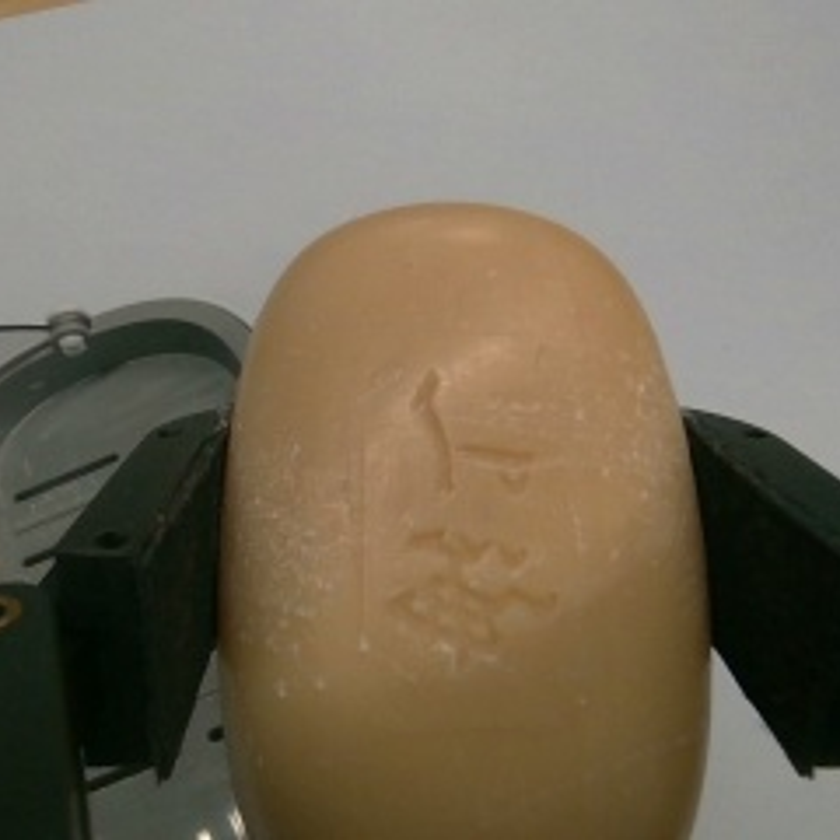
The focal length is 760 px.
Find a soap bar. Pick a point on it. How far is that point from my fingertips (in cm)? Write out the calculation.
Where the fingertips would meet: pixel (436, 470), depth: about 11.4 cm
Soap bar: pixel (467, 652), depth: about 7.0 cm
Forward = object depth - fingertip depth = 7.0 - 11.4 = -4.4 cm
Right of the fingertips: about -0.1 cm
Down from the fingertips: about 1.4 cm
Distance = sqrt(forward^2 + right^2 + down^2) = sqrt((-4.4)^2 + (-0.1)^2 + 1.4^2) = 4.6 cm
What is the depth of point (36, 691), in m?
0.057
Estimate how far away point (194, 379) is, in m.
0.177
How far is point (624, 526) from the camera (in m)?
0.077
